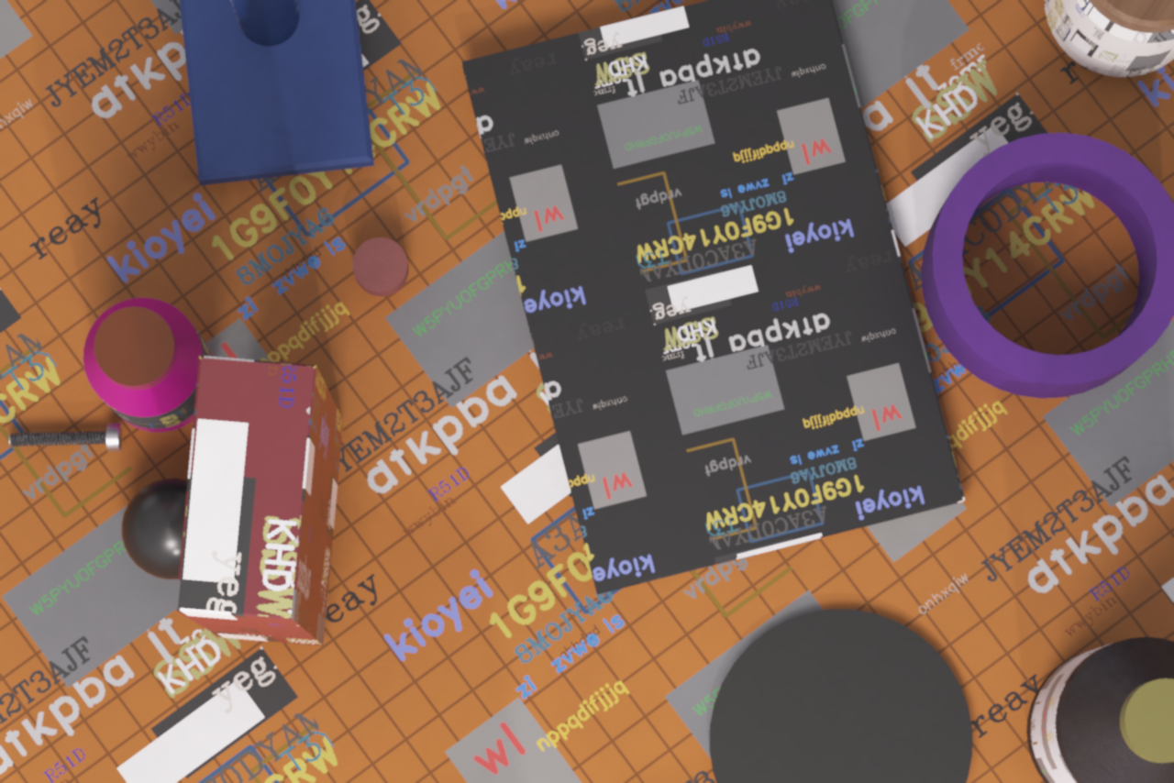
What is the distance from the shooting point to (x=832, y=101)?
5.296 ft

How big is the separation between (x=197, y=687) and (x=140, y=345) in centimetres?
15.9

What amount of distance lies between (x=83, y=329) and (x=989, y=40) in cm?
38.2

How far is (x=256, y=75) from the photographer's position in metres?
1.610

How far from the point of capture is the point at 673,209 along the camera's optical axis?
160.9cm

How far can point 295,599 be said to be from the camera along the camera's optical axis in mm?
1415

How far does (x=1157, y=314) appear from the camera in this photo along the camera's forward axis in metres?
1.569

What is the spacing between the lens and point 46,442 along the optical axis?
1.600m

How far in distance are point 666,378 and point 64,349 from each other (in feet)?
0.789

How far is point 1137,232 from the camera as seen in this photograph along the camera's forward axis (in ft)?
5.256

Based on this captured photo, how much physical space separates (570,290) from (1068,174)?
20.2 cm

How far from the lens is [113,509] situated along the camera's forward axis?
1.605m

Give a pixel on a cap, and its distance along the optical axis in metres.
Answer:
(381, 267), 1.602 metres

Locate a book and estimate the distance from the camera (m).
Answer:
(711, 285), 1.606 m

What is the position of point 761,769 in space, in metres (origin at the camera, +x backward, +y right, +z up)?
(-1.592, 0.069, -0.149)

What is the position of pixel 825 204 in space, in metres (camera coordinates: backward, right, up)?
(-1.610, 0.095, 0.074)
